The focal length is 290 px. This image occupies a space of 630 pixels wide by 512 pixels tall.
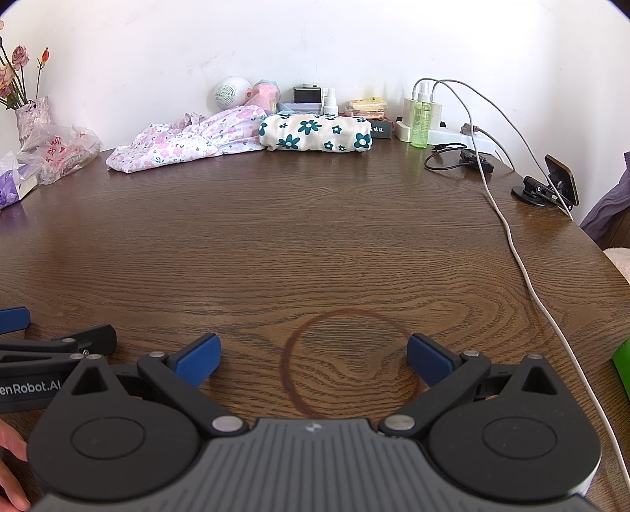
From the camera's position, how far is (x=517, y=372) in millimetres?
67

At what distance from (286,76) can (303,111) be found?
0.122 meters

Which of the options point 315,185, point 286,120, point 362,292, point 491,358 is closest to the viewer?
point 491,358

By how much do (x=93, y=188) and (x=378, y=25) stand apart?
637 millimetres

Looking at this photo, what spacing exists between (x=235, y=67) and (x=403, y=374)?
0.670 meters

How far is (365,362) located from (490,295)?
113mm

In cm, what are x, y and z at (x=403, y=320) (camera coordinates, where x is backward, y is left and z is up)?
(-17.2, -5.3, -3.3)

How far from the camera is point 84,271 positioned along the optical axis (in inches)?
8.12

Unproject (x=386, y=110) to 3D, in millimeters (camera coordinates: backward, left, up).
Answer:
(-574, -158, 349)

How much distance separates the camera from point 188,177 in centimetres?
36.9

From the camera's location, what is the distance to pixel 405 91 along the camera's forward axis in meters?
0.543

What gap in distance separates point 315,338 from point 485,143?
1.868 ft

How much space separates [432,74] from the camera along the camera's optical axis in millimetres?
509

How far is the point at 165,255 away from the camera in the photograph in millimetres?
224

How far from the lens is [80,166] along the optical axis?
0.501 m

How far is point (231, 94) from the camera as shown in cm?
50.4

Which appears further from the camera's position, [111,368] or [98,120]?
[98,120]

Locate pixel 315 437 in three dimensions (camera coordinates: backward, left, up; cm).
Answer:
(-5.1, 0.0, -3.4)

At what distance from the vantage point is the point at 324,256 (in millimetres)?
222

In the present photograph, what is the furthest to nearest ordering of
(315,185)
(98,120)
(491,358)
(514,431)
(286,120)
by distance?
(98,120), (286,120), (315,185), (491,358), (514,431)

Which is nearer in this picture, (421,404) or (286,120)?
(421,404)

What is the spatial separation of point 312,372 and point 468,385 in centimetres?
9.2

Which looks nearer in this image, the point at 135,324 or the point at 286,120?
the point at 135,324
